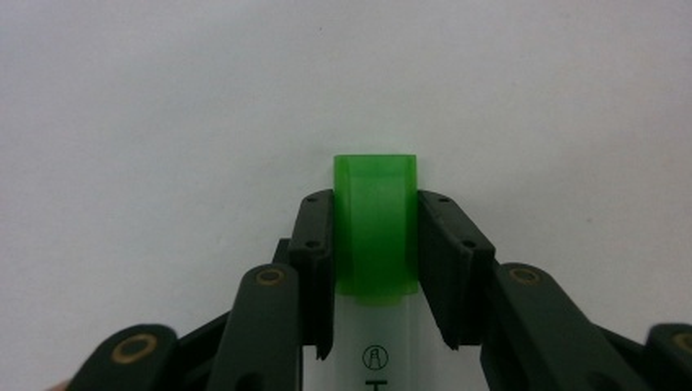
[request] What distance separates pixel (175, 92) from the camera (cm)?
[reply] 12.0
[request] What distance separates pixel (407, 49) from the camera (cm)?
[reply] 12.0
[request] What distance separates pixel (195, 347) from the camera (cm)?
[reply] 6.4
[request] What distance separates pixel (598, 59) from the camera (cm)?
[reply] 12.1
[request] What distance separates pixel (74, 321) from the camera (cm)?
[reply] 12.1
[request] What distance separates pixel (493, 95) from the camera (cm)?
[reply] 12.1
